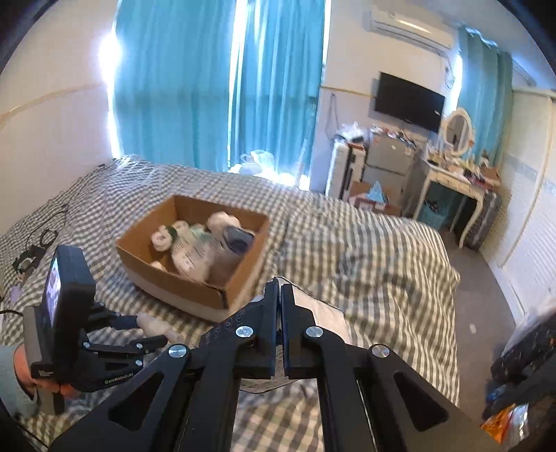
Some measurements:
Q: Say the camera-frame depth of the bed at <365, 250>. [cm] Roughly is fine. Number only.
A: 39
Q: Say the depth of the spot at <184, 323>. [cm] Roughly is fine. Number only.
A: 31
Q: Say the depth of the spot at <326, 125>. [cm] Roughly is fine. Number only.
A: 196
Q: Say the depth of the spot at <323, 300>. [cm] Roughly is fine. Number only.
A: 35
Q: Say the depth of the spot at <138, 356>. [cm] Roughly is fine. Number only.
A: 16
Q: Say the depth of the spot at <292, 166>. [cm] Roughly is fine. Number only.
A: 236
